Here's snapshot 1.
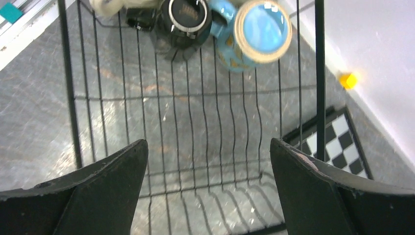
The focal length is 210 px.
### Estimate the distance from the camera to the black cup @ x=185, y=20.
Approx. 25.5 centimeters.

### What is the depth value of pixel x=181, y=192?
Approx. 40.3 centimeters.

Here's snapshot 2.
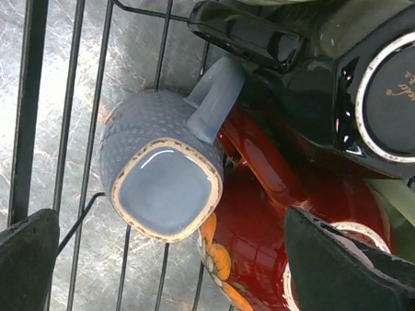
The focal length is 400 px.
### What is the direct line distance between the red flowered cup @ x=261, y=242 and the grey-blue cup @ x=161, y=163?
Approx. 7.0 centimeters.

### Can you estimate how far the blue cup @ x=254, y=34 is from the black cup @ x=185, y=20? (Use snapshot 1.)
Approx. 9.2 centimeters.

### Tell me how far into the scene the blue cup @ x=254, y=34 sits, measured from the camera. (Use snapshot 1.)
Approx. 27.6 centimeters.

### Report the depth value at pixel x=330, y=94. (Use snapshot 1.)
Approx. 48.2 centimeters.

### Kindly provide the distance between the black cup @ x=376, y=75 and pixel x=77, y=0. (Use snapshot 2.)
Approx. 18.8 centimeters.

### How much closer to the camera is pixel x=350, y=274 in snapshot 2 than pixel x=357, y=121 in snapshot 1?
41.4 centimeters.

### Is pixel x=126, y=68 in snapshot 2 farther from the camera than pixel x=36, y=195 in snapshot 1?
Yes.

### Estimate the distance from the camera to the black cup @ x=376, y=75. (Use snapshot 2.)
Approx. 14.3 centimeters.

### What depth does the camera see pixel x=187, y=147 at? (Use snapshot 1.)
Approx. 39.8 centimeters.

